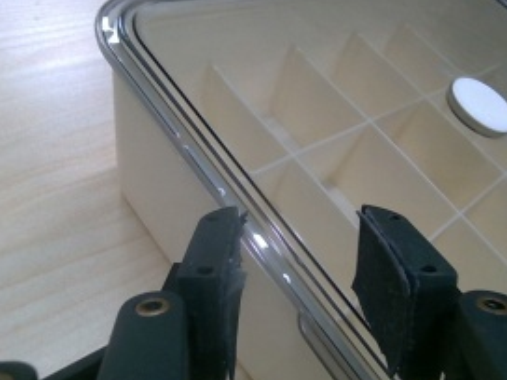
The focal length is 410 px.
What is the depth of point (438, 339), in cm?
7.5
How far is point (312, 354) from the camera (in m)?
0.094
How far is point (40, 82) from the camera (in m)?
0.218
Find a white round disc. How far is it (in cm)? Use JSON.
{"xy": [479, 105], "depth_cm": 18.8}
